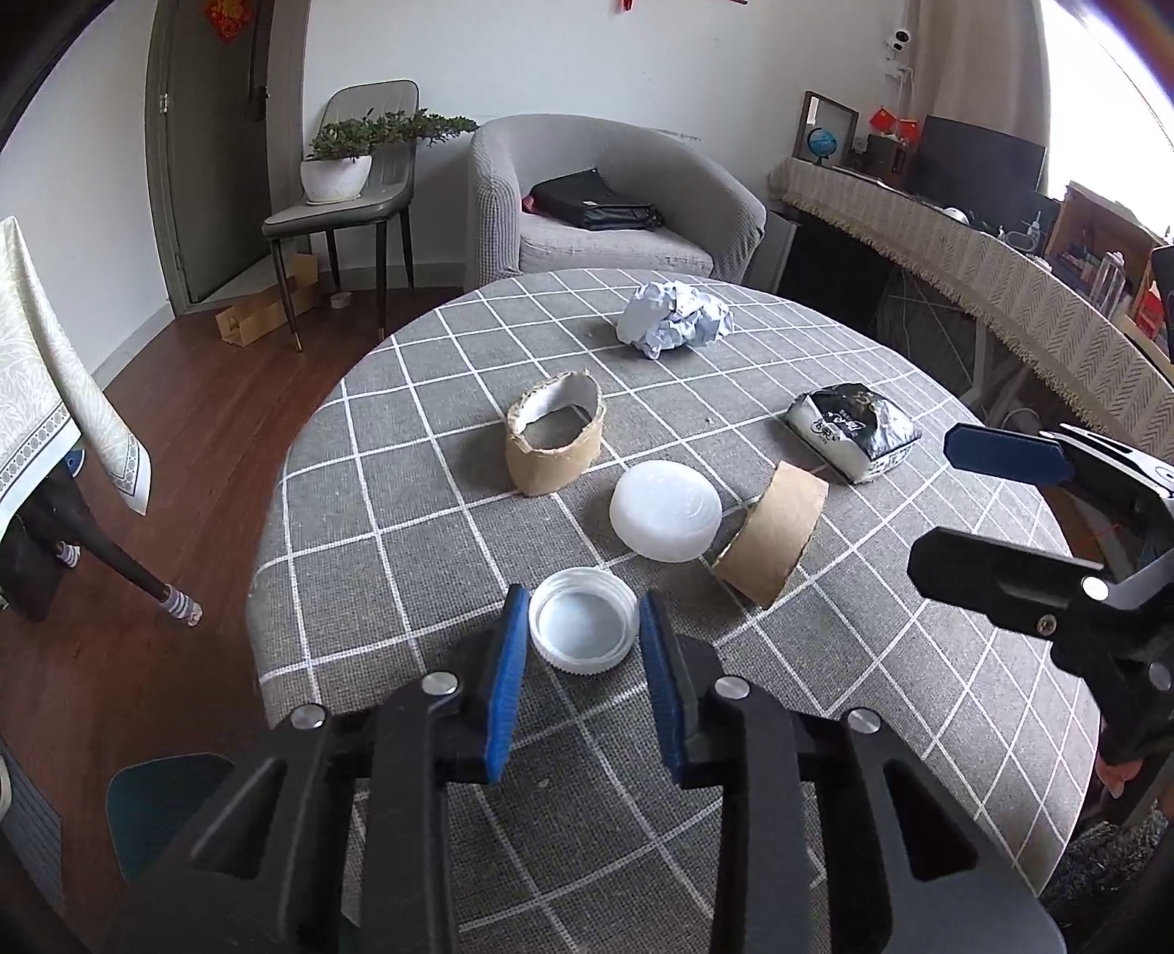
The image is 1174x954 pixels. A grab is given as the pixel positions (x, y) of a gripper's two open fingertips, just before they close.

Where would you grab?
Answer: [[605, 563], [707, 471]]

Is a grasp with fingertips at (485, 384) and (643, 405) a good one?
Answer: No

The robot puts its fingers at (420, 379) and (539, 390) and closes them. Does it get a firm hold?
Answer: No

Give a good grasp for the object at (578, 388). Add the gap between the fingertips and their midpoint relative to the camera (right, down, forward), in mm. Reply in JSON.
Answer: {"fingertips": [[486, 427], [625, 443]], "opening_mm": 56, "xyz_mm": [-11, -20, 179]}

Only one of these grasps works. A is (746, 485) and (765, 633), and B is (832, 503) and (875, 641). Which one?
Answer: A

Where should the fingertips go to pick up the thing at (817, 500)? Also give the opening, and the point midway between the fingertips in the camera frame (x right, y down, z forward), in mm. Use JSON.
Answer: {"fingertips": [[711, 517], [813, 581]], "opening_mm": 44, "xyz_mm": [62, 22, 147]}

